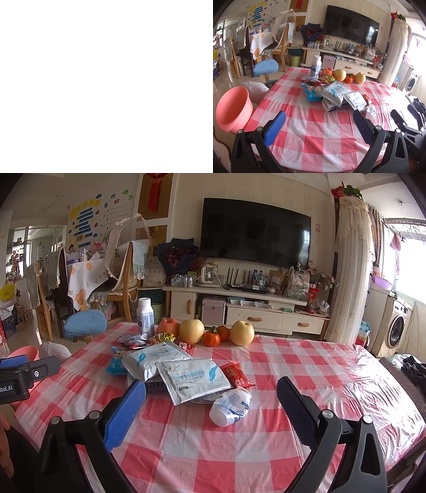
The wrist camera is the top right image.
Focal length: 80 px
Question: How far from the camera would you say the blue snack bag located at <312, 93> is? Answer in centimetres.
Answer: The blue snack bag located at <312, 93> sits about 33.8 centimetres away.

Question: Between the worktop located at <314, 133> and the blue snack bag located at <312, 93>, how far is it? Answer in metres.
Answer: ~0.161 metres

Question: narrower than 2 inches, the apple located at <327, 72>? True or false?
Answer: false

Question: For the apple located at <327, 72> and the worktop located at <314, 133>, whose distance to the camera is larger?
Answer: That's the apple.

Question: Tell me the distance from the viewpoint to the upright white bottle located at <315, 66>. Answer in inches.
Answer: About 17.3 inches.

